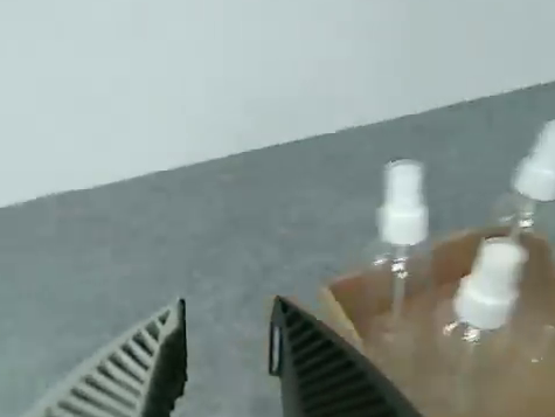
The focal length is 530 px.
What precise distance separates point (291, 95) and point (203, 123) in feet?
0.271

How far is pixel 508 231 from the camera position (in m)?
0.376

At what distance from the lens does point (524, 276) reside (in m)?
0.371

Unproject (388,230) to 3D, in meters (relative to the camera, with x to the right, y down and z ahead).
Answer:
(0.057, 0.012, 0.275)

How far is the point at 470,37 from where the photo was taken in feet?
1.614

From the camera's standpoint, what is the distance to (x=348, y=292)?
347 mm

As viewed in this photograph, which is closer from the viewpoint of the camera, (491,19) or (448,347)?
(448,347)

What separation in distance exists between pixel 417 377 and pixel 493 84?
0.323m

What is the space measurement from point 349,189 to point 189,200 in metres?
0.135

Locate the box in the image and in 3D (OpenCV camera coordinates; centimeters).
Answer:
(382, 298), at (7.0, 6.0, 35.3)

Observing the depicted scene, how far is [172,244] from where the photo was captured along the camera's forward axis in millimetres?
411

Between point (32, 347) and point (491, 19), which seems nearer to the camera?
point (32, 347)

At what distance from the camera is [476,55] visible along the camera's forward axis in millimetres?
504

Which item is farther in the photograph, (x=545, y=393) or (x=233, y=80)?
(x=233, y=80)

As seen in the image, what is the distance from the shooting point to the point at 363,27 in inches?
18.13

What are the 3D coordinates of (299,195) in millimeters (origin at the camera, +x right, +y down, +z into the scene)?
(18, -11, 441)

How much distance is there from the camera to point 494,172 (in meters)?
0.452

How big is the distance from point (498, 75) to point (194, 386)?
0.403m
